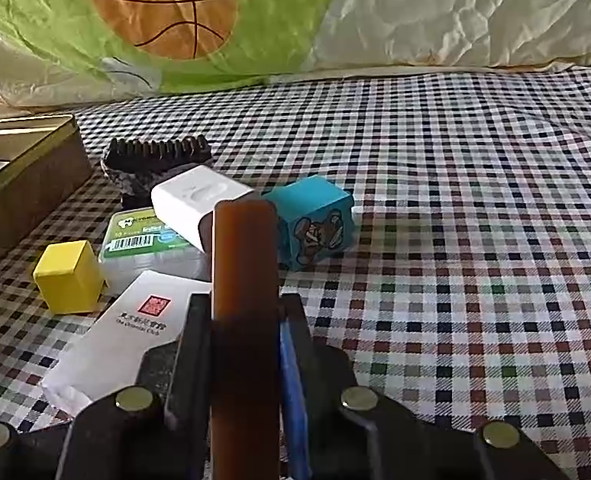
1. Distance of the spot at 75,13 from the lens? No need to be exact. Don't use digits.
Forty-two centimetres
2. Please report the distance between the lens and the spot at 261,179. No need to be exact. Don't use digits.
Thirty-two centimetres
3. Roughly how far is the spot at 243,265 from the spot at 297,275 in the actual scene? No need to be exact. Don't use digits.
Twelve centimetres
